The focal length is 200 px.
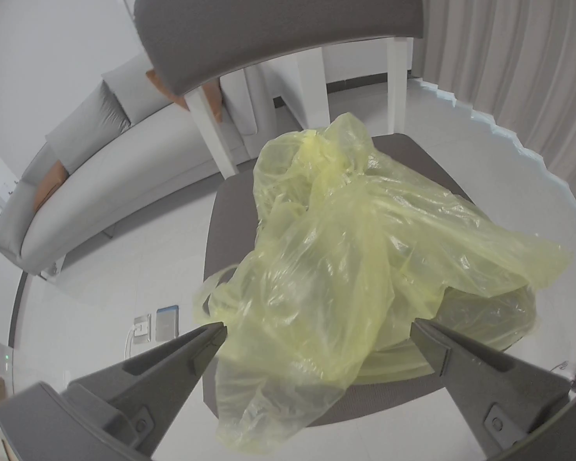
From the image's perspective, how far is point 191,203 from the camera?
108.1 cm

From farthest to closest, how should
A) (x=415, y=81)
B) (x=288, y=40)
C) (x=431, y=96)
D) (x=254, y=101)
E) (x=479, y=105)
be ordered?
(x=415, y=81), (x=431, y=96), (x=479, y=105), (x=254, y=101), (x=288, y=40)

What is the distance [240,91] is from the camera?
68.3 cm

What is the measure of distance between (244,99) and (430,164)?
0.73 meters

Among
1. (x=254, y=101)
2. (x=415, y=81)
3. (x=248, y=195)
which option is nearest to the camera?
(x=248, y=195)

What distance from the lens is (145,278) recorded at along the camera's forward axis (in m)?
0.87

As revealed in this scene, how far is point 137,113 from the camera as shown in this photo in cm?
98.3

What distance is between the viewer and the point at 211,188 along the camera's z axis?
110.9 cm

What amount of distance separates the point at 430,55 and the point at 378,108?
747 mm

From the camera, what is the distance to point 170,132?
2.515ft

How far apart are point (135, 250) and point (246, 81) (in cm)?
101.7

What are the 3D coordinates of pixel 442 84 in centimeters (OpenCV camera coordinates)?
(117.8, -115.4, 107.5)

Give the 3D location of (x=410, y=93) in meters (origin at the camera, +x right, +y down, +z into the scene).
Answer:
(0.982, -1.137, 1.265)

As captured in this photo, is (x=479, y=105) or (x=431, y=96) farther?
(x=431, y=96)

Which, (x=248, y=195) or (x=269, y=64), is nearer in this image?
(x=248, y=195)

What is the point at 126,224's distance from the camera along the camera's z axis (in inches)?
45.54

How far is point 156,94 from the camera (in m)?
0.93

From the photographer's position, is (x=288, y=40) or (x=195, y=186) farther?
(x=195, y=186)

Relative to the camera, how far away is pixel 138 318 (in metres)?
0.75

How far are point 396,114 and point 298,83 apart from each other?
0.68 m

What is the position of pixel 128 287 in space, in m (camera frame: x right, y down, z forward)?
(-0.803, 0.284, 0.864)

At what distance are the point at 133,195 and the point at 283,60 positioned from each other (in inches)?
40.57

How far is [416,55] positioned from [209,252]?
6.925 feet
